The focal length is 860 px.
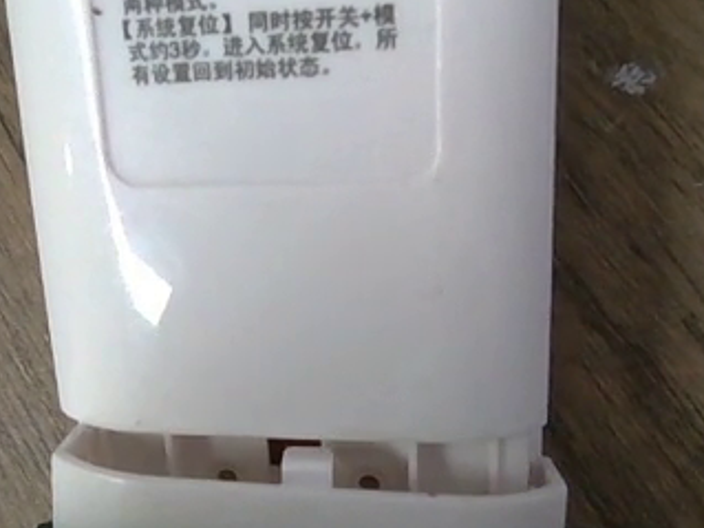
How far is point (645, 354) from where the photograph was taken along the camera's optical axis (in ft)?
0.344

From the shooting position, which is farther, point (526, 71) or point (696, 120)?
point (696, 120)

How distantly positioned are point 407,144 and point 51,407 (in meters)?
0.081

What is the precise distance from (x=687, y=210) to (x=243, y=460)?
0.197 feet

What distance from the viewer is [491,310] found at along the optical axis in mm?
81

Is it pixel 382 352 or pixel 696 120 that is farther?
pixel 696 120

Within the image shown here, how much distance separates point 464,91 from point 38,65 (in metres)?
0.041

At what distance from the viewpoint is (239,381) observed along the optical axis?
0.273 feet

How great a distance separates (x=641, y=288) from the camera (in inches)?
4.15

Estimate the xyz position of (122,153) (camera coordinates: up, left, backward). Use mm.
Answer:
(10, 22, -82)

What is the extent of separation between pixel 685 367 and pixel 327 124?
55 millimetres

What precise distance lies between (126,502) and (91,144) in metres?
0.036

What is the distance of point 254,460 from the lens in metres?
0.087

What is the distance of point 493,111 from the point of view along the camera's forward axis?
7.8 cm

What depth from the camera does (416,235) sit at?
79mm

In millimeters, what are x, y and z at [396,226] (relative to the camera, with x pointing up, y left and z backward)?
(3, -4, -79)

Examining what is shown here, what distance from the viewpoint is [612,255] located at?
0.350 ft

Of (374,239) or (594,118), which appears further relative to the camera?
(594,118)

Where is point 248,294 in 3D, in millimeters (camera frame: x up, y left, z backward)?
(-3, 10, -82)

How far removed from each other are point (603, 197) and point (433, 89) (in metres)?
0.039

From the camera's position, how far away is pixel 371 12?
76mm
